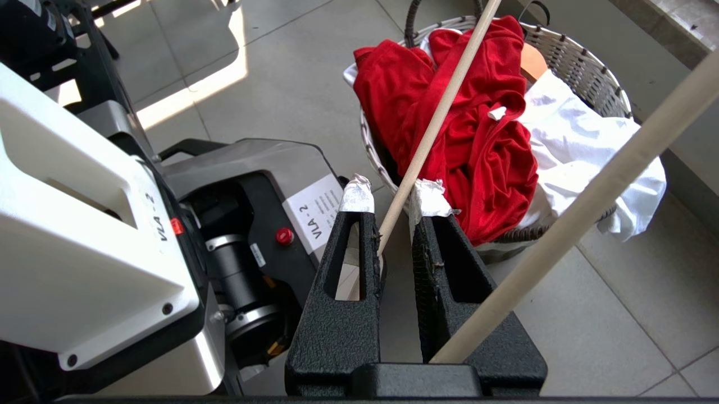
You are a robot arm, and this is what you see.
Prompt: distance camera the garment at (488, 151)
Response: 426 millimetres

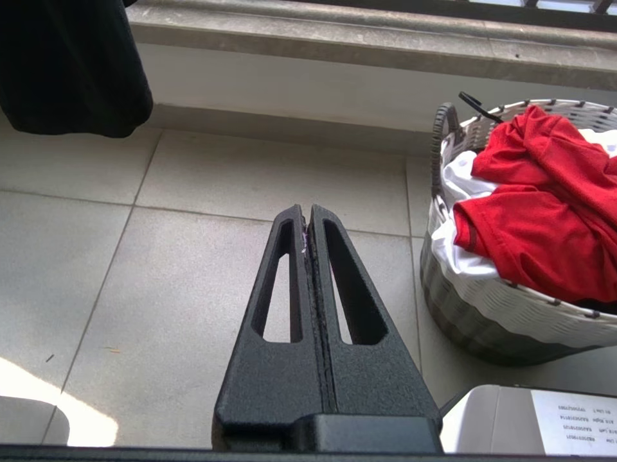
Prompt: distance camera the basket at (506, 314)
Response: 553 millimetres

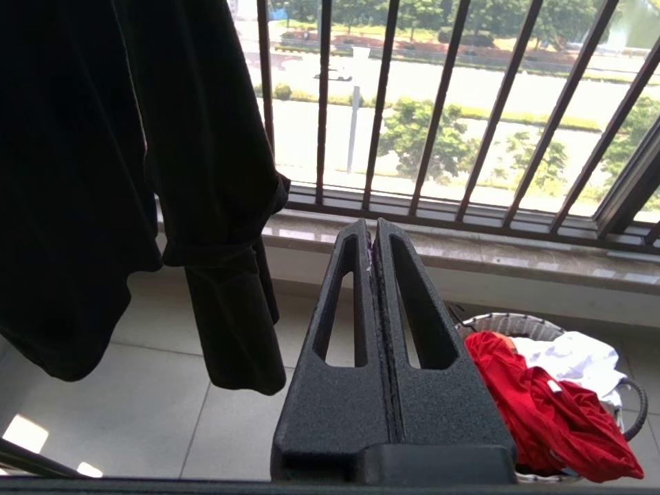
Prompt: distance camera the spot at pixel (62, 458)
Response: 1096 millimetres

